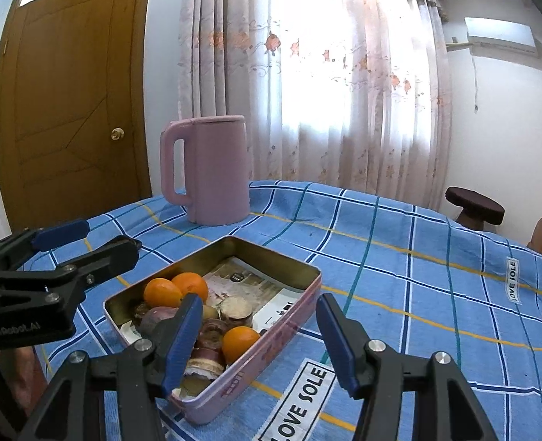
(1) Depth-wise, which is further back, the spot at column 450, row 156 or the pink kettle at column 208, row 170?
Solution: the spot at column 450, row 156
(2) Distance of the pink metal tin at column 255, row 361 from camera < 10 centimetres? Write 1 for yes and 0 for no.
Solution: 0
(3) Which one is more distant from the lens: the spot at column 299, row 234 or the spot at column 257, row 32?
Solution: the spot at column 257, row 32
(4) What distance is there between the spot at column 123, row 217 and the pink kettle at column 208, row 170? A rough figure will do. Write numbers in words.
Solution: twenty-one centimetres
(5) Work out how far the spot at column 178, row 270 is from the camera's viewpoint. A rough figure will do. Write numbers in words.
Solution: twenty-seven centimetres
